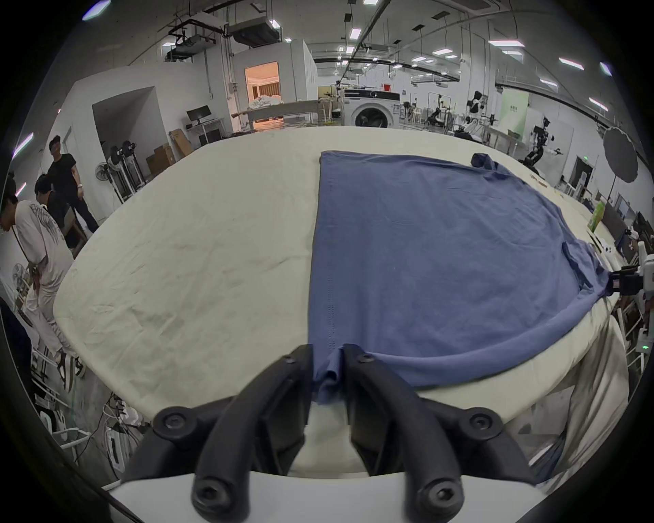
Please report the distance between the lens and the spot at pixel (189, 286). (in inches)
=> 6.6 inches
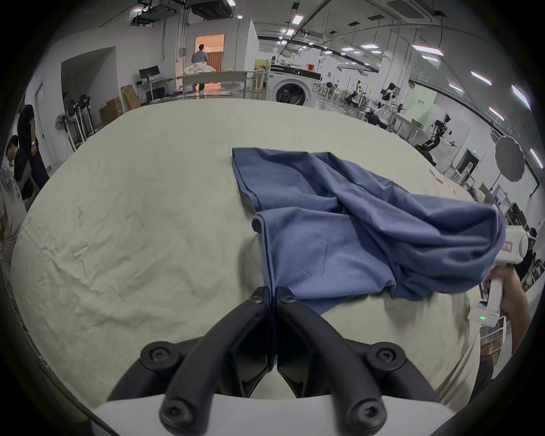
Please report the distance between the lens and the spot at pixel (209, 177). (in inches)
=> 9.6 inches
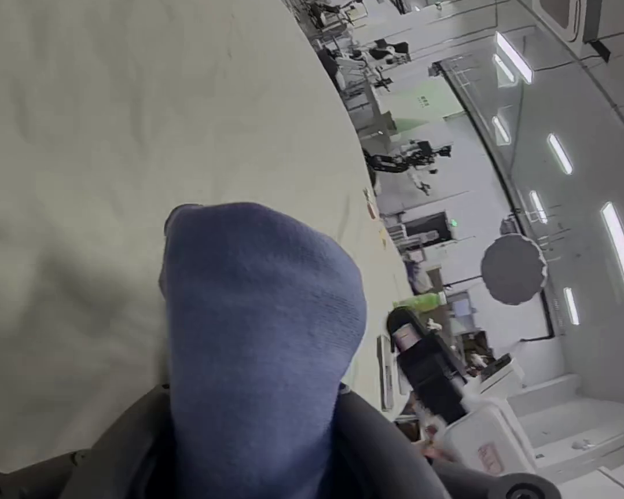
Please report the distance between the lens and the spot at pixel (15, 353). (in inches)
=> 3.3 inches
